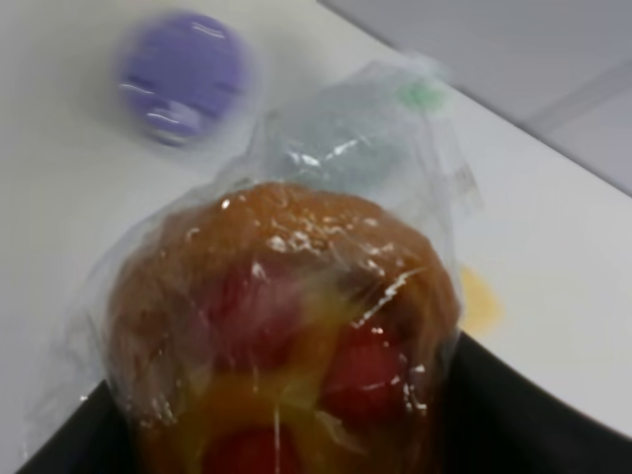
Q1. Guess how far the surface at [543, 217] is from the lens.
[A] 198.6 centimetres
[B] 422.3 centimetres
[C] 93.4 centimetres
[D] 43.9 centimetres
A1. [D]

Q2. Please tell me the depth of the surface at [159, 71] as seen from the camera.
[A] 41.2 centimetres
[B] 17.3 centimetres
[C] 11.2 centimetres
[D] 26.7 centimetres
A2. [A]

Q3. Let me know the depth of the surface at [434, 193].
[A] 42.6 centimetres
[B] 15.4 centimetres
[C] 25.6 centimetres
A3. [A]

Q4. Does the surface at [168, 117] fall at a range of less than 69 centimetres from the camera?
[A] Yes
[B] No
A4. [A]

